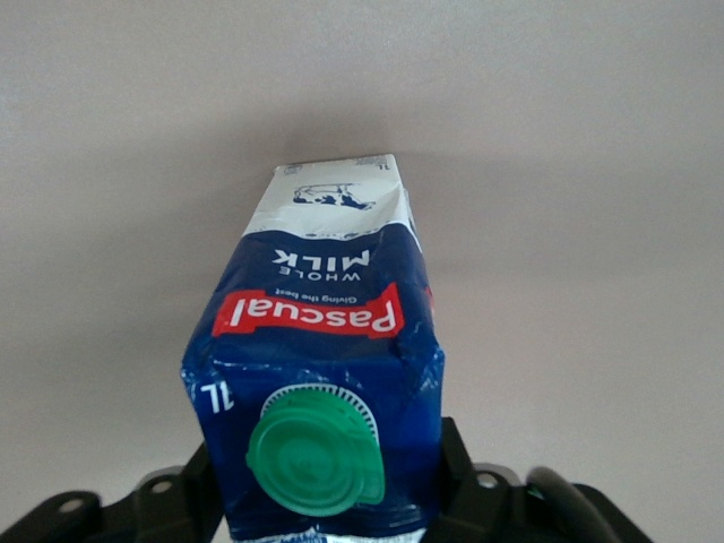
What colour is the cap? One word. Green
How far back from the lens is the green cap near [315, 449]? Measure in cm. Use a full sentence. The estimated depth of the green cap near [315, 449] from the camera is 10.5 cm.
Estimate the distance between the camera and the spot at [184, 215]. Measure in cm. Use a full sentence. In camera coordinates, the spot at [184, 215] has a depth of 29.2 cm.
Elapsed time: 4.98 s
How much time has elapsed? 4.98 s
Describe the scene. A blue and white Pascual whole milk carton with a green cap is held between black gripper fingers. It appears upside down in the view, against a plain pale grey surface.
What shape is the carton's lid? The lid is round, with a small tab at one side.
